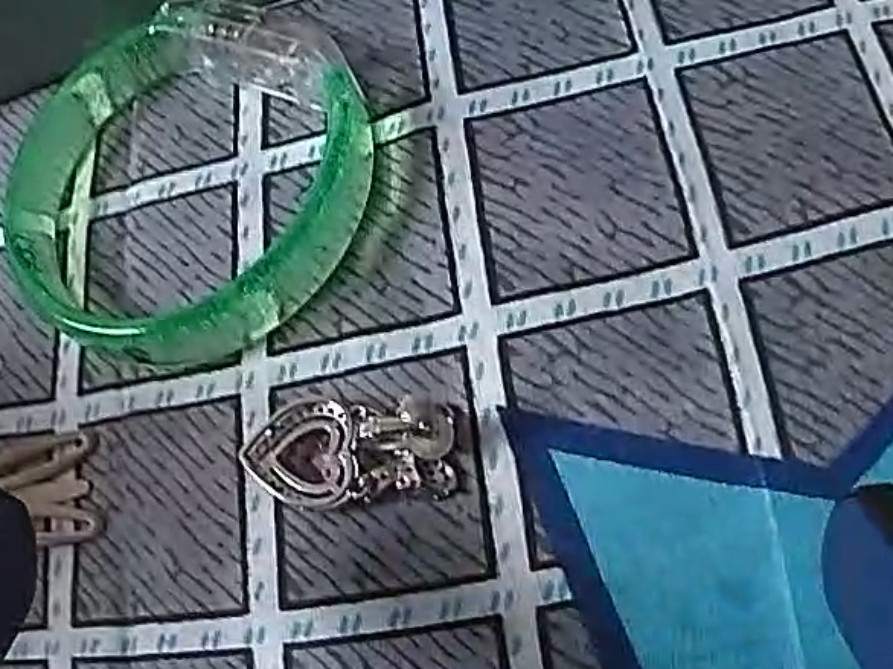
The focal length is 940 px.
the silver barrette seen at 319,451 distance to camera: 5.8 in.
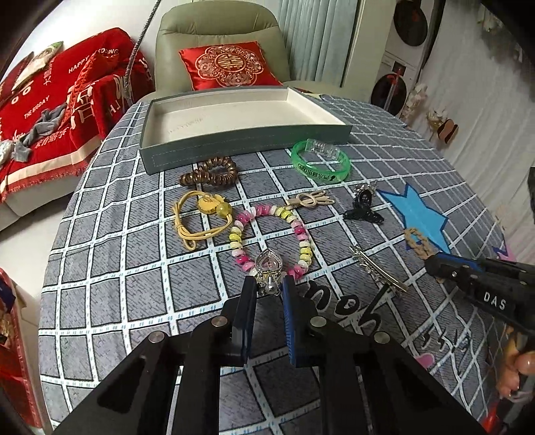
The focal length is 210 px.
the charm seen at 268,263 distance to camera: 5.8 in.
